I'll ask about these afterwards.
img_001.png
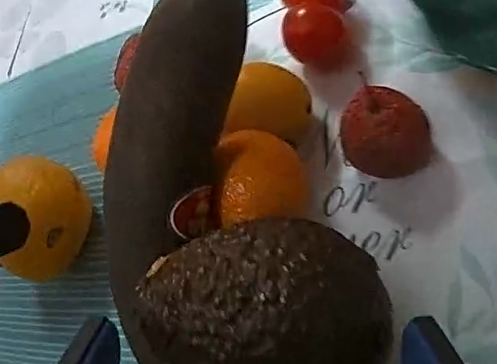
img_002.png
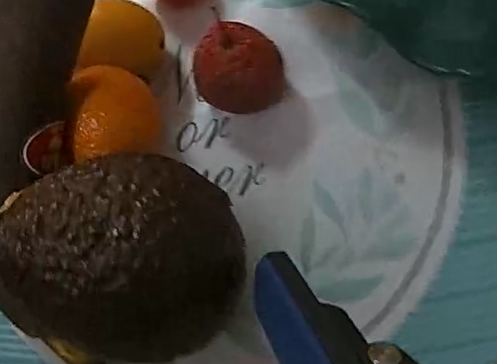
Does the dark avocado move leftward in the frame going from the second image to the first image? No.
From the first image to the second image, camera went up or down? Down.
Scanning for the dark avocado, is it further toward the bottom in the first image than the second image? Yes.
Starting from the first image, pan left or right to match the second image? Right.
